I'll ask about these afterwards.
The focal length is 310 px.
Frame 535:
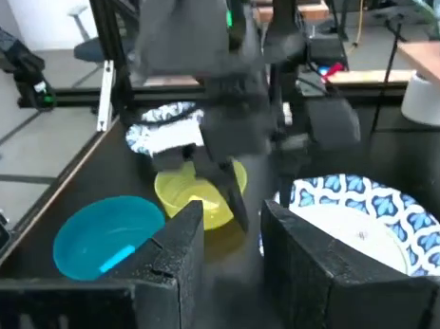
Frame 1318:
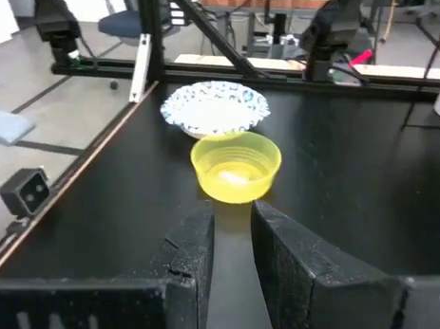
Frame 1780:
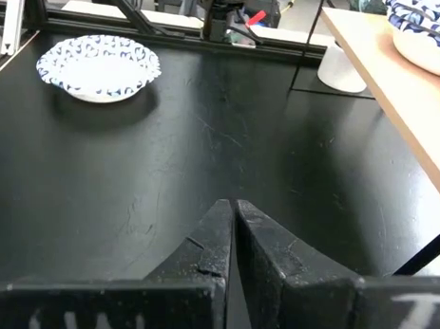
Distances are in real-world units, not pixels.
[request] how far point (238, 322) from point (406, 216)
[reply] approx. 0.261 metres
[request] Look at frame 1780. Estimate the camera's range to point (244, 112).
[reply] approx. 0.515 metres
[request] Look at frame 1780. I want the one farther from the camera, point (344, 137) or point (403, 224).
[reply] point (344, 137)
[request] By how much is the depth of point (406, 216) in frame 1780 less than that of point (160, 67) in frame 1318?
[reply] 0.331 metres
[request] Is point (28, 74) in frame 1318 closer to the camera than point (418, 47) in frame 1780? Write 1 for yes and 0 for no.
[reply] 0
